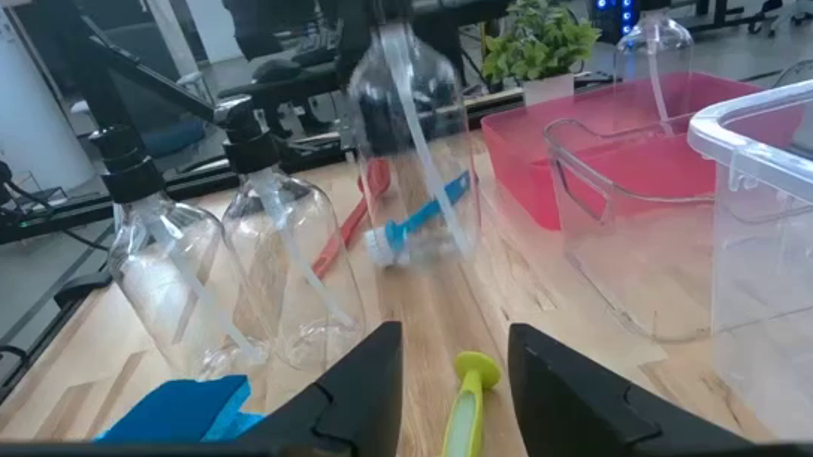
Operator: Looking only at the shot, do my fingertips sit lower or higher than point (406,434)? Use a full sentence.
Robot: The fingertips are higher in the shot.
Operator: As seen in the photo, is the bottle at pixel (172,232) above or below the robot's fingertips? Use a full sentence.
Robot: In the photo, the bottle at pixel (172,232) is above the robot's fingertips.
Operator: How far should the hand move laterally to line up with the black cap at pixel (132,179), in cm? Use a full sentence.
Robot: The side offset from the fingertips to the black cap at pixel (132,179) works out to 17.1 centimetres to the left.
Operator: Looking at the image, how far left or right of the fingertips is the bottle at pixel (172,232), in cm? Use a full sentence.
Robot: The lateral offset of the bottle at pixel (172,232) from the gripper fingertips is 15.5 centimetres to the left.
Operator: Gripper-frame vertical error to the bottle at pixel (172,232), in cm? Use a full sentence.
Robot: In the tool frame, the vertical correction needed to align with the bottle at pixel (172,232) is 3.4 centimetres down.
